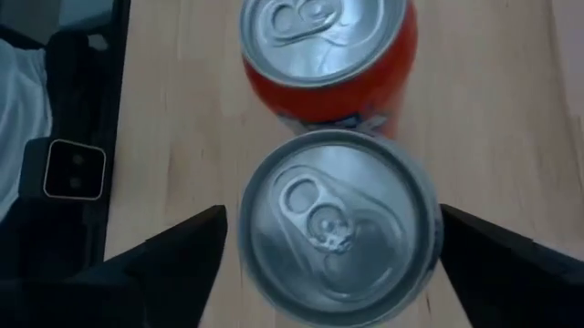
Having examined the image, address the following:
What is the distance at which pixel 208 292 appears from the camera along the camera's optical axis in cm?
9.0

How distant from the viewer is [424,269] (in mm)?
75

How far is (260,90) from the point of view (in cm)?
10.1

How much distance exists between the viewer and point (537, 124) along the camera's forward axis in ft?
0.584

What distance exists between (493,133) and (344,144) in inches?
5.84

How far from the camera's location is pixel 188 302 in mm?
77

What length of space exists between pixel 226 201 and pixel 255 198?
143 mm

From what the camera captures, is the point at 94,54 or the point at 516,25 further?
the point at 94,54

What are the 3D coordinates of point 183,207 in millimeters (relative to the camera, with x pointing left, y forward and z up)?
(87, 231, -32)

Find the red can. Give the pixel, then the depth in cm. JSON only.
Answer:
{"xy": [329, 55], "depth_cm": 8.9}

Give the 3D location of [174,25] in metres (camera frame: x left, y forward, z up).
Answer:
(0.108, 0.263, 0.126)

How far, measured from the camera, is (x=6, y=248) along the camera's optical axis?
0.269 meters

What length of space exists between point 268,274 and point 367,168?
0.133ft

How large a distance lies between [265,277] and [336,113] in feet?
0.185

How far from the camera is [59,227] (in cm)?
25.5

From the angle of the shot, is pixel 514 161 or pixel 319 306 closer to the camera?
pixel 319 306

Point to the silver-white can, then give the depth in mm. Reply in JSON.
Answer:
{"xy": [337, 227], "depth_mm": 79}

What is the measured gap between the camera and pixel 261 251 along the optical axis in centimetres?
8.3
